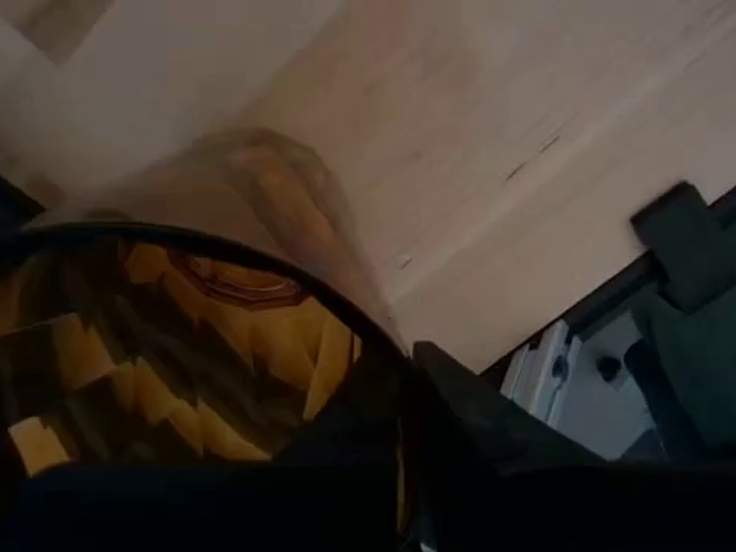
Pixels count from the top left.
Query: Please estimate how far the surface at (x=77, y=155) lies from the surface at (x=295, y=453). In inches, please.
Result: 6.0 in
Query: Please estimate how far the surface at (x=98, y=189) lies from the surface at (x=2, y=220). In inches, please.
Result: 1.2 in
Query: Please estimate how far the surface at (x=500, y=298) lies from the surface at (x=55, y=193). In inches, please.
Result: 7.0 in
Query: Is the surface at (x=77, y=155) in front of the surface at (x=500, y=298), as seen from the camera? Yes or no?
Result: Yes
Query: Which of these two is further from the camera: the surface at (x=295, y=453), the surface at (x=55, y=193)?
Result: The surface at (x=55, y=193)
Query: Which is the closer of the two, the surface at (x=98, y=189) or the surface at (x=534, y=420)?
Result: The surface at (x=534, y=420)
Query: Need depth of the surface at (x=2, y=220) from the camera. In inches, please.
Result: 6.4 in
